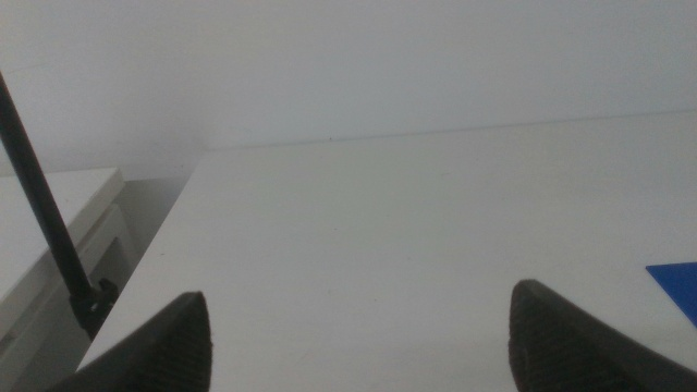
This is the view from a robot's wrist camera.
> how far left-right is the thin black rod near (50,233) relative to the hand
Answer in a sentence.
The left-right offset of the thin black rod near (50,233) with respect to the end effector is 10 in to the left.
> After a 30 in push forward along its pointing axis, is the end effector still shy of the thin black rod near (50,233)?
no
